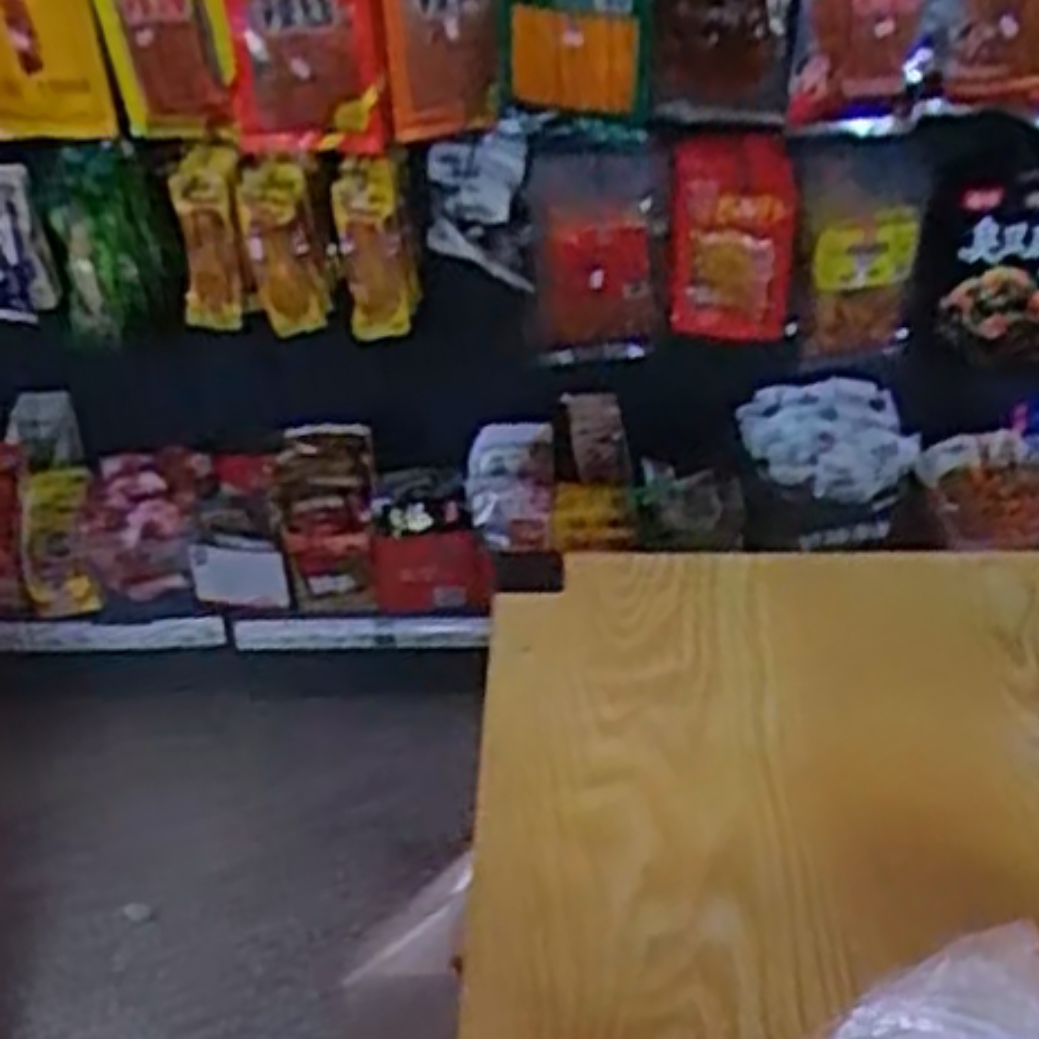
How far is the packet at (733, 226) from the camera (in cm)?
180.4
